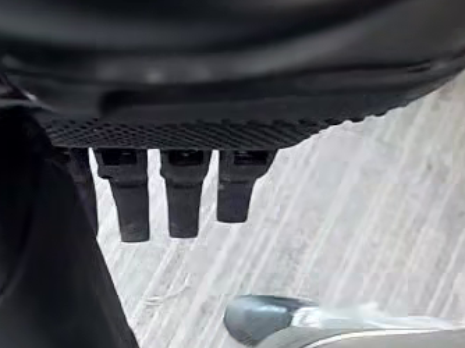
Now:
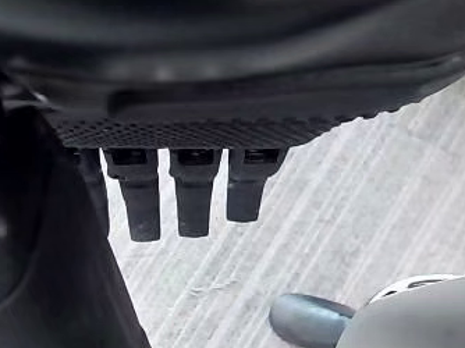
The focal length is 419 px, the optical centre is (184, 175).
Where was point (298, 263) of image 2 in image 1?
[249, 264]
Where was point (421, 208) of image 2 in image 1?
[362, 199]
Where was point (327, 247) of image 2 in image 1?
[274, 245]
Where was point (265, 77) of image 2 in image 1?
on the gripper
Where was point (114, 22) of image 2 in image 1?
on the gripper
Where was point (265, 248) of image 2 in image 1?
[216, 253]
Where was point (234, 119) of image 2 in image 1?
on the gripper
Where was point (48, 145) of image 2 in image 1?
on the gripper
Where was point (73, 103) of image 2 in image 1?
on the gripper
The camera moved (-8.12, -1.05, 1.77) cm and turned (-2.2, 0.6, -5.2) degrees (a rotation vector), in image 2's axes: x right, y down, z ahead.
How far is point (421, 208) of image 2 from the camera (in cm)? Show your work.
In image 1: (362, 199)
Lens distortion: small
Without the rotation = (362, 199) rotated by (2.2, -0.6, 5.2) degrees = (354, 199)
Disparity in x = 354 - 421 = -67 px
Pixels from centre = 354 - 184 = 170 px
Depth = (focal length · move right - pixels from centre · move ahead) / disparity = (419 · (-8.12) - 170 · 1.77) / (-67) = (-3402.28 - 300.9) / (-67) = -3703.18 / (-67) = 55.3 cm
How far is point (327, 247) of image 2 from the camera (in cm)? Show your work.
In image 1: (274, 245)
Lens distortion: small
Without the rotation = (274, 245) rotated by (2.2, -0.6, 5.2) degrees = (263, 236)
Disparity in x = 263 - 327 = -64 px
Pixels from centre = 263 - 184 = 79 px
Depth = (focal length · move right - pixels from centre · move ahead) / disparity = (419 · (-8.12) - 79 · 1.77) / (-64) = (-3402.28 - 139.83) / (-64) = -3542.11 / (-64) = 55.3 cm
